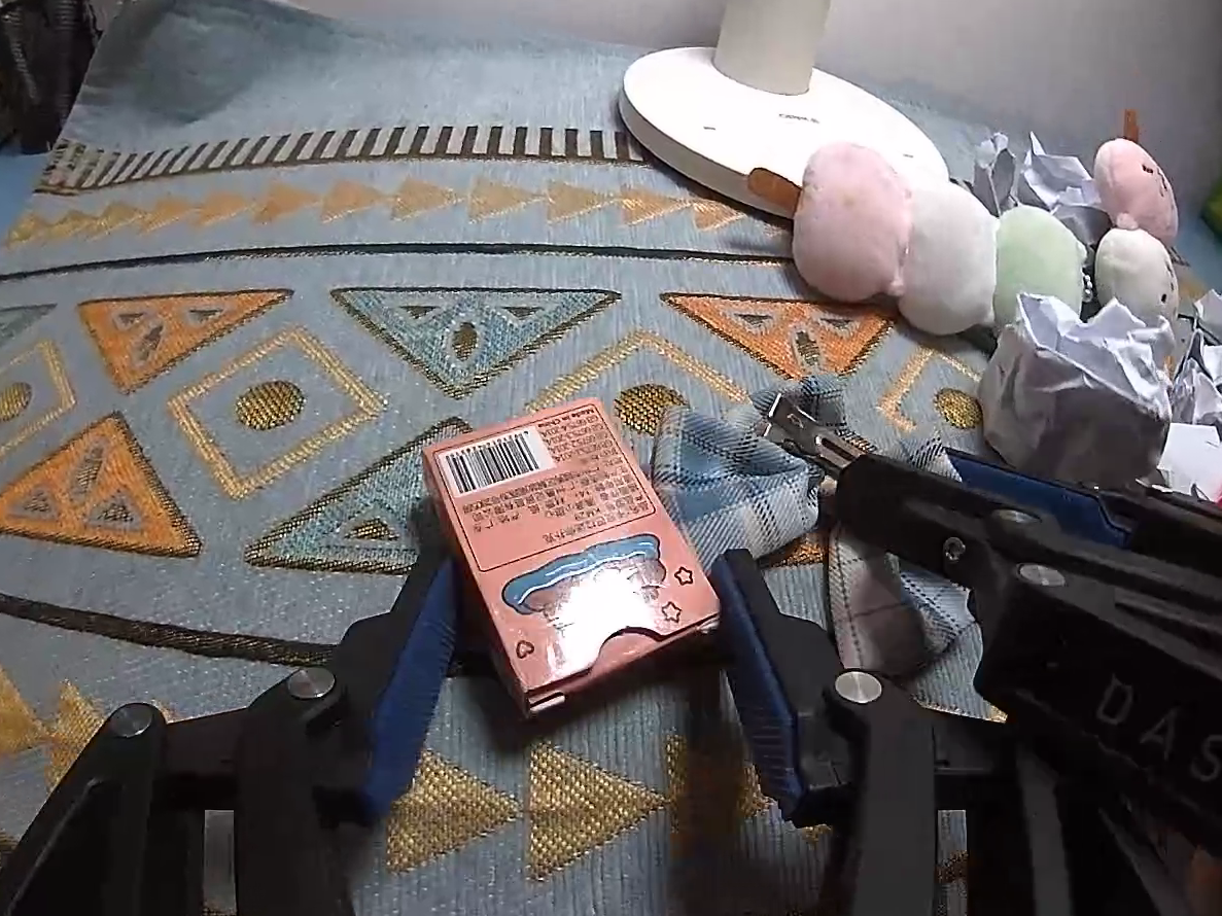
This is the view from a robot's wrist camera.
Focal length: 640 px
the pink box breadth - 0.038 m.
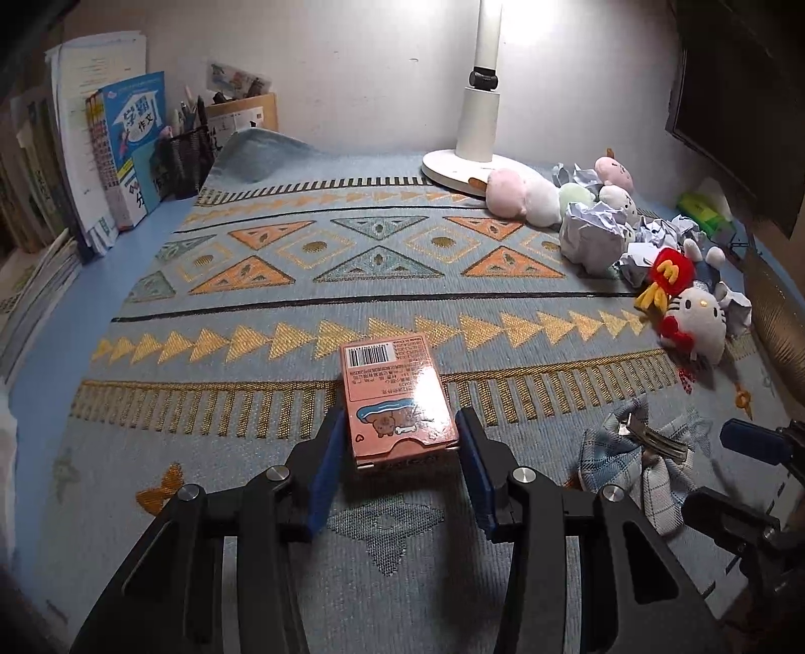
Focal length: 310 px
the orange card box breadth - 0.037 m.
